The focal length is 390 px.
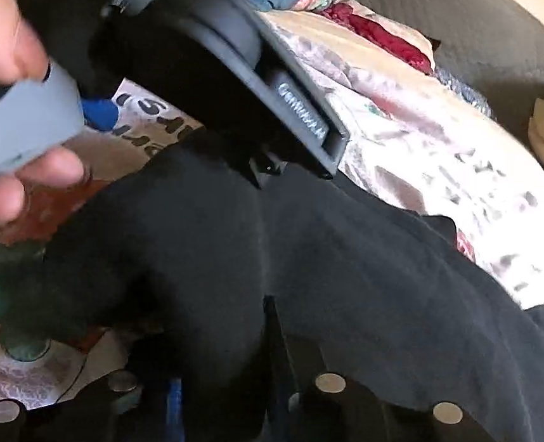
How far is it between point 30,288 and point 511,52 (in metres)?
2.064

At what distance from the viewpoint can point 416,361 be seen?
0.148 m

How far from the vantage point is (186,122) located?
0.240 meters

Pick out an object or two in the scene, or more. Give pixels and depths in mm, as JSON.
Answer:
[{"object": "grey headboard", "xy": [451, 5], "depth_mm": 1533}, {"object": "black garment", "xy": [388, 276], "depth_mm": 174}]

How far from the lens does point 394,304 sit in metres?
0.163

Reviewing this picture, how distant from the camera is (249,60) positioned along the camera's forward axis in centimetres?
9.6

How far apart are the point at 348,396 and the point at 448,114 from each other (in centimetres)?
102.9

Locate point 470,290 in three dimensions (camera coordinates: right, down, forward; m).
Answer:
(0.120, 0.041, 0.210)

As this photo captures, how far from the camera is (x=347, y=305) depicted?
6.02 inches

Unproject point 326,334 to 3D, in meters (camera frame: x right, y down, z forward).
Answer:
(0.021, 0.042, 0.140)

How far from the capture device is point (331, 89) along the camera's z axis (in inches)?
17.35

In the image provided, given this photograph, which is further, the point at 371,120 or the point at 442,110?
the point at 442,110

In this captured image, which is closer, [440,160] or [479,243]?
[479,243]

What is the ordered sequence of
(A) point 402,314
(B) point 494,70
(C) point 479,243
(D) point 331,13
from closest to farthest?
1. (A) point 402,314
2. (C) point 479,243
3. (D) point 331,13
4. (B) point 494,70

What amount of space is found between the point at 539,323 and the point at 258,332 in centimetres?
25.7

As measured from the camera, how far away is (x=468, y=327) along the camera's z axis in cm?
17.5

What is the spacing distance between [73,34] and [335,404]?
0.330ft

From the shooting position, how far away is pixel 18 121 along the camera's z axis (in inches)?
3.20
